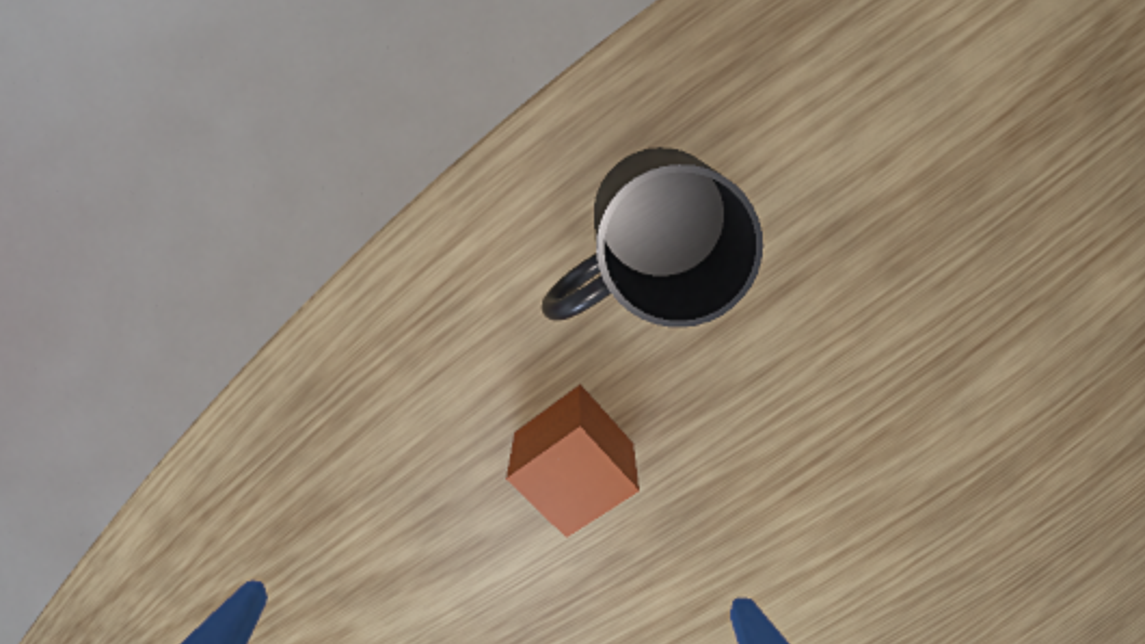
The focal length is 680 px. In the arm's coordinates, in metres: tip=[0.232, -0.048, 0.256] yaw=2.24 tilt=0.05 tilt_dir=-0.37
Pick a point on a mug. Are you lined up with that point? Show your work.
Mug: pixel (666, 243)
Where the gripper would land: (541, 308)
Offset right in the picture ≈ 0.062 m
Offset up in the picture ≈ 0.025 m
Picture right, in the arm's axes = (cos(yaw), sin(yaw)) = (cos(2.24), sin(2.24)) = (-0.620, 0.784)
Picture up, in the arm's axes = (-sin(yaw), cos(yaw)) = (-0.784, -0.620)
Move = offset right × picture right + offset up × picture up = 0.062 × (-0.620, 0.784) + 0.025 × (-0.784, -0.620) = (-0.058, 0.033) m
Target = tip + move = (0.232, -0.048) + (-0.058, 0.033) = (0.174, -0.015) m
Distance to move = √((-0.058)² + 0.033²) = 0.067 m
Lined up (within 0.02 m)? 0.067 ≥ 0.02, so no
